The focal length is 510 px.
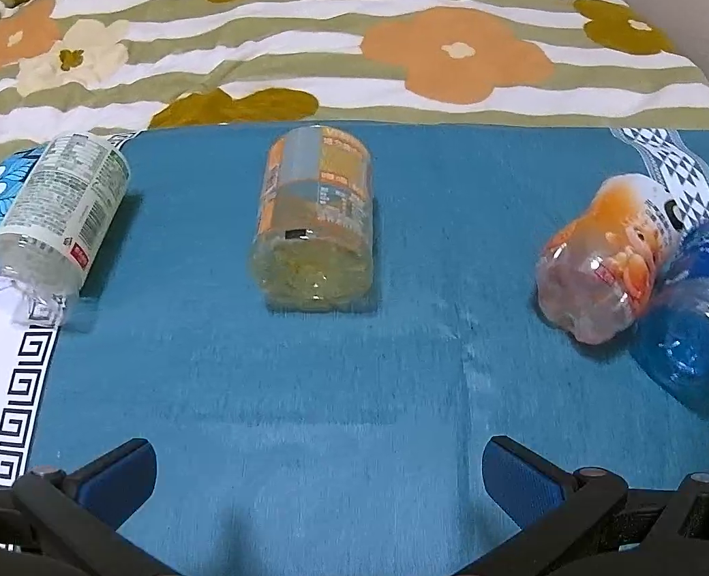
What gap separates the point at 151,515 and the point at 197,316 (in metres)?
0.11

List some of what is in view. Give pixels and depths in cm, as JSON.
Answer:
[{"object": "blue cup", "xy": [701, 317], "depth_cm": 20.1}, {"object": "orange cup", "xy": [606, 260], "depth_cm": 21.3}, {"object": "teal cloth", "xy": [262, 386], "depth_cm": 24.1}, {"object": "white label", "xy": [57, 215], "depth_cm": 23.6}, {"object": "yellow cup", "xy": [316, 225], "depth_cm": 22.1}]

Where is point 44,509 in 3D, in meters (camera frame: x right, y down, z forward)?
(-0.054, 0.038, 0.071)

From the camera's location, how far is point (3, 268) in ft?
0.78

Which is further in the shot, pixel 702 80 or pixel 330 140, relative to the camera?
pixel 702 80

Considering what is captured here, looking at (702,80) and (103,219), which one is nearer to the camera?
(103,219)

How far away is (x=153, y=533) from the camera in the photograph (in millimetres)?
201

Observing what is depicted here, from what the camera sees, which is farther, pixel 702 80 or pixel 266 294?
pixel 702 80

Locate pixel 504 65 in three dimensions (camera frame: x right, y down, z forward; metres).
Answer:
(0.230, -0.339, 0.695)

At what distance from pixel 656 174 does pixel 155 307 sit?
1.167 ft

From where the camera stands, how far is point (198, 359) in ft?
0.82

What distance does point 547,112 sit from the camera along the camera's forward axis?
2.053 feet

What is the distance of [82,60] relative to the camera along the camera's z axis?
79.3cm

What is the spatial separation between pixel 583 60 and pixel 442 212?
0.61m

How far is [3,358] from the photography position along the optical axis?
248mm

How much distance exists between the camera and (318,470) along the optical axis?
0.22 metres

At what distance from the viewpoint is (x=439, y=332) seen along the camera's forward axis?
25.7cm

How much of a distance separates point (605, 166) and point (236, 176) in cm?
25.8
